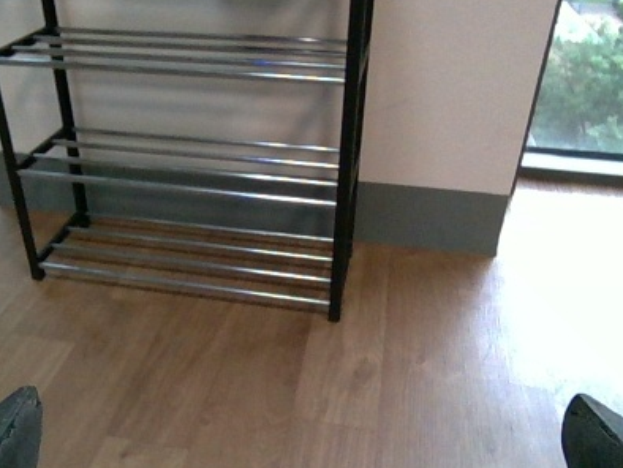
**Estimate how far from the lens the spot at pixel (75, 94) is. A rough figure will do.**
110 cm

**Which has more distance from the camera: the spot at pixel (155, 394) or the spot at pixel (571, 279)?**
The spot at pixel (571, 279)

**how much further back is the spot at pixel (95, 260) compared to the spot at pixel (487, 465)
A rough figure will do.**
34 cm

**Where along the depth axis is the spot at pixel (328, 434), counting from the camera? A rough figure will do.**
77 cm

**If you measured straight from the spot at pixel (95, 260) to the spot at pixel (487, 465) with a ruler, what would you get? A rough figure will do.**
72 cm

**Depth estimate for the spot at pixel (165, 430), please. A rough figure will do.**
76 cm

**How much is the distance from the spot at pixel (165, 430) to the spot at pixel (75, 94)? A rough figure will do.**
65 cm

